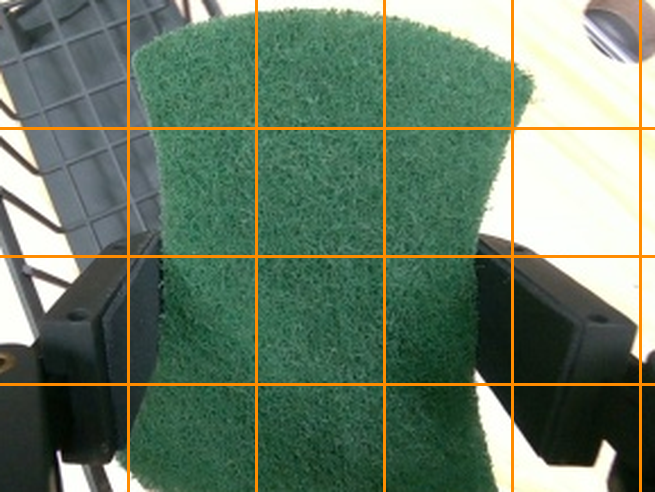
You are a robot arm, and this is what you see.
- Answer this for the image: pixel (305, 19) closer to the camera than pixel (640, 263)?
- Yes.
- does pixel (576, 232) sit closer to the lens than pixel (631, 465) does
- No.
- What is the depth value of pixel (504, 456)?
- Around 24.8 centimetres.
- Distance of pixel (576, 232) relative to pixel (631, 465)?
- Around 23.4 centimetres.
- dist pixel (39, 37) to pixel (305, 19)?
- Around 21.5 centimetres.
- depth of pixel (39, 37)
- Around 23.0 centimetres.
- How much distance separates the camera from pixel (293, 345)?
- Around 8.6 centimetres.
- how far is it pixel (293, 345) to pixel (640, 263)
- Around 26.1 centimetres.
